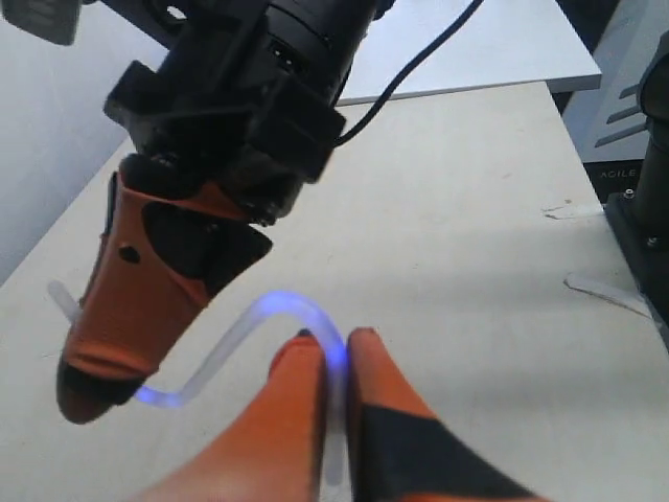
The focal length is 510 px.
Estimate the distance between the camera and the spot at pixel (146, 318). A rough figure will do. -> approx. 9 inches
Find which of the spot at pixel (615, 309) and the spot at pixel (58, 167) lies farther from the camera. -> the spot at pixel (58, 167)
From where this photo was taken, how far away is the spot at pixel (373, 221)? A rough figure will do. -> approx. 24 inches
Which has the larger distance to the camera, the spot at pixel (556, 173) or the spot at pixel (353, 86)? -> the spot at pixel (353, 86)
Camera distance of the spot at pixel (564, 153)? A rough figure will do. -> approx. 26 inches
